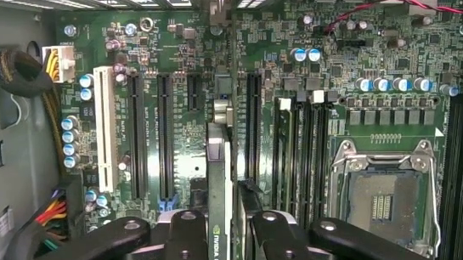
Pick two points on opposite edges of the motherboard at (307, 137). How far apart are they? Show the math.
Actual size ≈ 27.1 cm
Edge pixels: (65, 152), (447, 129)
Size in the image = √((447 − 65)² + (152 − 129)²) = 383 px
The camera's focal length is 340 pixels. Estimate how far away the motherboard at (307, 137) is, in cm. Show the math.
Distance = focal length × actual size ÷ size in the image = 340 × 27.1 ÷ 383 = 24.1 cm
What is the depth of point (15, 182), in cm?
19.5
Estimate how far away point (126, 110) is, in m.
0.23
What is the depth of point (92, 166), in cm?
24.0
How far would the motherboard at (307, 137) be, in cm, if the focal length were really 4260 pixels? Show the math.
Distance = focal length × actual size ÷ size in the image = 4260 × 27.1 ÷ 383 = 301.4 cm
